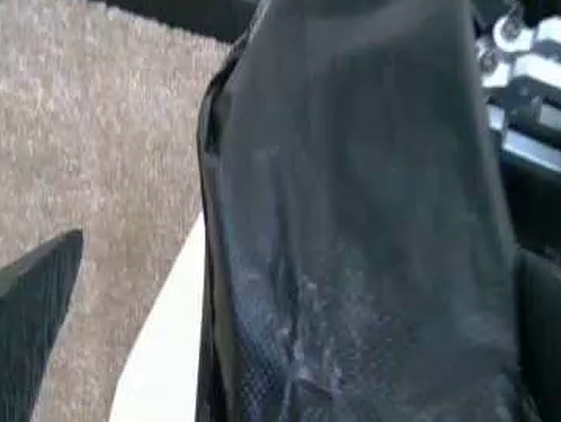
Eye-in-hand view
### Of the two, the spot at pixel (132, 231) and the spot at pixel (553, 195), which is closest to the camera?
spot at pixel (553, 195)

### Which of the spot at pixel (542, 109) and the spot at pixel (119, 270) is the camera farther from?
spot at pixel (119, 270)

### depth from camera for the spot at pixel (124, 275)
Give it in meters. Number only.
0.374

